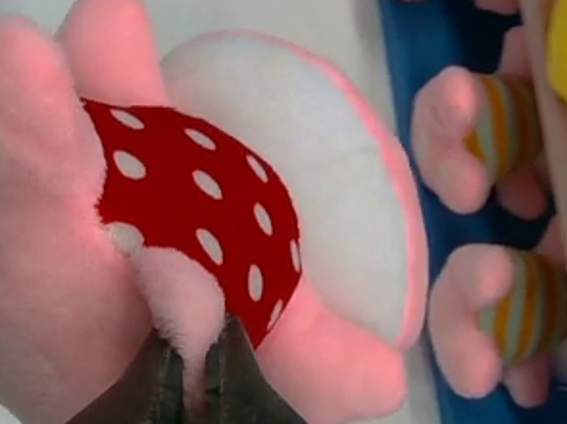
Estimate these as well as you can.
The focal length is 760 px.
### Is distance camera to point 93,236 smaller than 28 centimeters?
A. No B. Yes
B

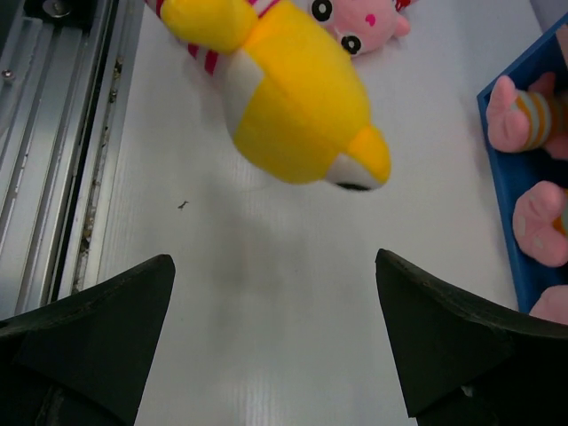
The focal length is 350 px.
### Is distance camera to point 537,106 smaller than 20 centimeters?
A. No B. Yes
A

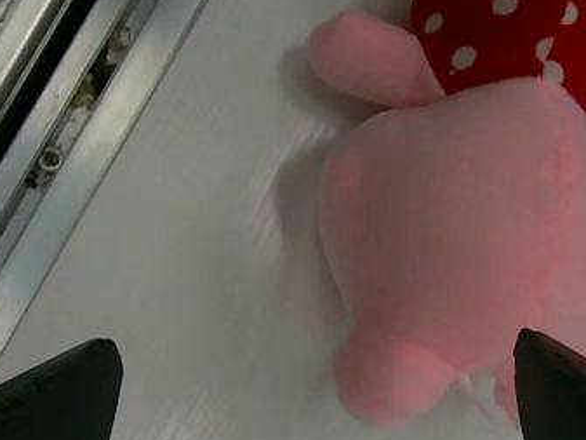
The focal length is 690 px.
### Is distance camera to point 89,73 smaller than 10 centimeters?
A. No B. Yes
A

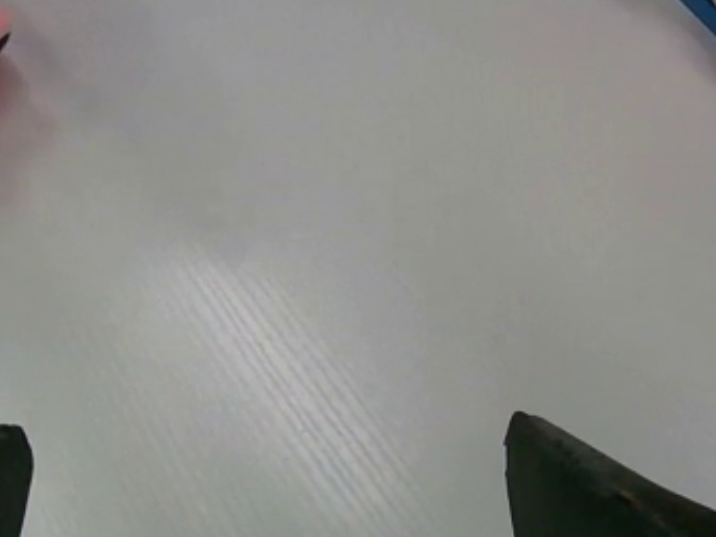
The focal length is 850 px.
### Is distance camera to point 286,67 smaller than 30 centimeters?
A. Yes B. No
B

